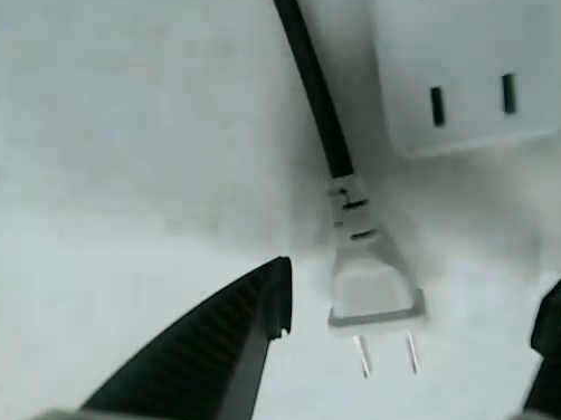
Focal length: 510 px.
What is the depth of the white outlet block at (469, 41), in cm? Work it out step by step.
Physical size ~ 3.1 cm
Edges: (375, 45), (556, 39)
Apparent size = sqrt((556 - 375)**2 + (45 - 39)**2) = 181 px
Distance from the camera = focal length * physical size / apparent size = 510 * 3.1 / 181 = 8.7 cm
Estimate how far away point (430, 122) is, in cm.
9.4
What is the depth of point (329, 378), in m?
0.15
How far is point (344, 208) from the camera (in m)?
0.12
